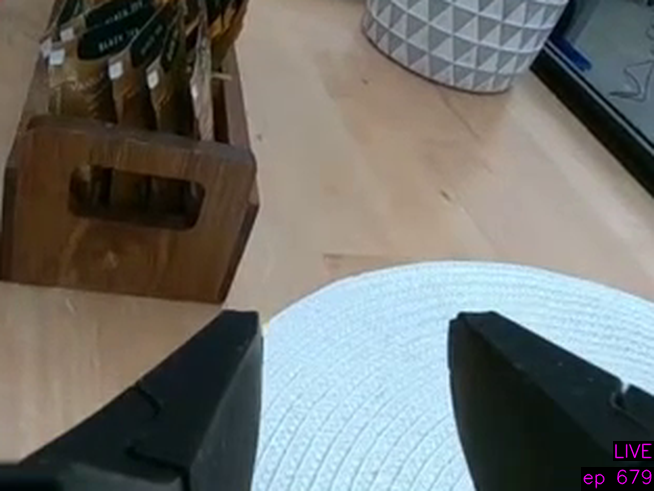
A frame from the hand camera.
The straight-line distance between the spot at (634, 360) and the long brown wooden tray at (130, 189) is 8.8 inches.
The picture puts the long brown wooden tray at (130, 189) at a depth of 8.4 inches.
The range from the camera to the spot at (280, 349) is 9.2 inches.
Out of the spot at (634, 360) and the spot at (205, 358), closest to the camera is the spot at (205, 358).
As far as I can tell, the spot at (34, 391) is 7.6 inches from the camera.
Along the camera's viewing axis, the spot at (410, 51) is 17.7 inches out.
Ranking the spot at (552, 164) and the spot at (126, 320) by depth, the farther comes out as the spot at (552, 164).
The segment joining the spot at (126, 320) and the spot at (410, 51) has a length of 11.9 inches.
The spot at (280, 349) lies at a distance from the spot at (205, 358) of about 6.1 inches.
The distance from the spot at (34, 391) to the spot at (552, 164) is 13.3 inches.
